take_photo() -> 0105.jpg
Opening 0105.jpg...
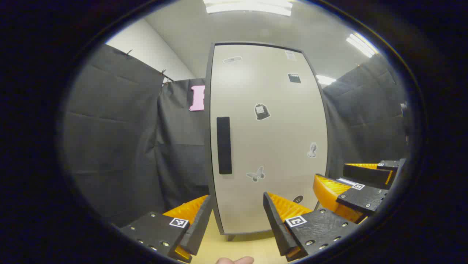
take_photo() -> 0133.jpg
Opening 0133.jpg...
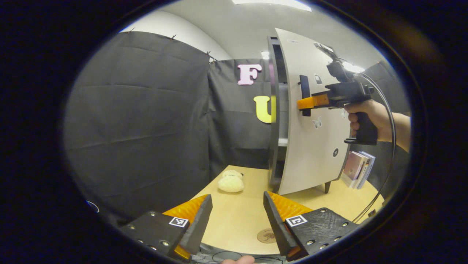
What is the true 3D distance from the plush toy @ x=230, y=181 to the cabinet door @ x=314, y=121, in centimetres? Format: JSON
{"answer_cm": 57.1}

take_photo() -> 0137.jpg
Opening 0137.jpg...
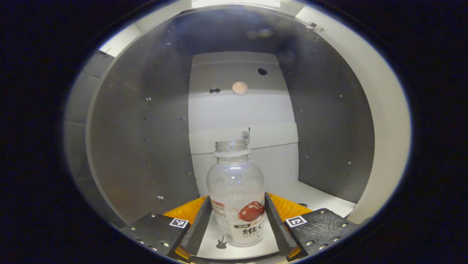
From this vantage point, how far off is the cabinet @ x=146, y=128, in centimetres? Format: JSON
{"answer_cm": 13.5}

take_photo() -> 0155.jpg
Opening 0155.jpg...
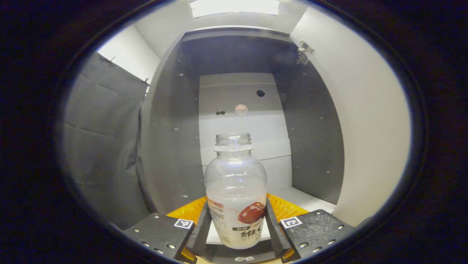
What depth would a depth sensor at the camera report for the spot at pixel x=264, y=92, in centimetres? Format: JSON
{"answer_cm": 44.7}

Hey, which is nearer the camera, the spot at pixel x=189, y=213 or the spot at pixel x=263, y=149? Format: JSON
{"answer": "spot at pixel x=189, y=213"}

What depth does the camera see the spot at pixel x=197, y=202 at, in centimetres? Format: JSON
{"answer_cm": 11.0}

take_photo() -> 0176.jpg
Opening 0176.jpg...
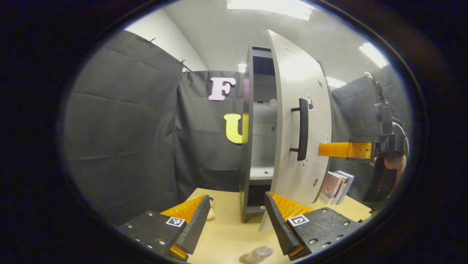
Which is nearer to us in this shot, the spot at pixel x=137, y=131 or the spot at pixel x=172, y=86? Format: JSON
{"answer": "spot at pixel x=137, y=131"}

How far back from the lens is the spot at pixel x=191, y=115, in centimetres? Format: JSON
{"answer_cm": 106.1}

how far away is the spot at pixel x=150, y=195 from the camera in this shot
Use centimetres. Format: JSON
{"answer_cm": 66.9}

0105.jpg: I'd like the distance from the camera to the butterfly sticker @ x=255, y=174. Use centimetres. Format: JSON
{"answer_cm": 29.9}

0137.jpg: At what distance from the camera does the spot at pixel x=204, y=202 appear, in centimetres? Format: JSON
{"answer_cm": 11.3}

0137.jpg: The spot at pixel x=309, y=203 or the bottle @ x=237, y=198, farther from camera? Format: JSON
{"answer": "spot at pixel x=309, y=203"}

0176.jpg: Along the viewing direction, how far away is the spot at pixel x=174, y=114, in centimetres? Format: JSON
{"answer_cm": 104.6}

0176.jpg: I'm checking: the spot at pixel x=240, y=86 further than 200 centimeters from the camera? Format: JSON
{"answer": false}

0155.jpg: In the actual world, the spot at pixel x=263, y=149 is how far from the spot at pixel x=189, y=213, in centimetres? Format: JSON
{"answer_cm": 36.4}

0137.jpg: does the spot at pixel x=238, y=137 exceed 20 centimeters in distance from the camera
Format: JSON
{"answer": true}

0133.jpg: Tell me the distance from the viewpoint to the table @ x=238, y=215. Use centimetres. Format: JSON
{"answer_cm": 42.9}

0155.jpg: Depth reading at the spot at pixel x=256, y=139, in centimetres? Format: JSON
{"answer_cm": 41.7}

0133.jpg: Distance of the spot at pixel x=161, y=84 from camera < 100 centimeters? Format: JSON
{"answer": true}

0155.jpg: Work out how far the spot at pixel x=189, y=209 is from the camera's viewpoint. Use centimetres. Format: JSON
{"answer_cm": 9.1}

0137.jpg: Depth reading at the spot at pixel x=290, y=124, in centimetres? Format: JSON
{"answer_cm": 39.3}

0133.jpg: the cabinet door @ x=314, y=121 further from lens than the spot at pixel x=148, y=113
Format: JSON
{"answer": false}

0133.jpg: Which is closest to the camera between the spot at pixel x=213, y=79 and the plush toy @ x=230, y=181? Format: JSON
{"answer": "plush toy @ x=230, y=181"}

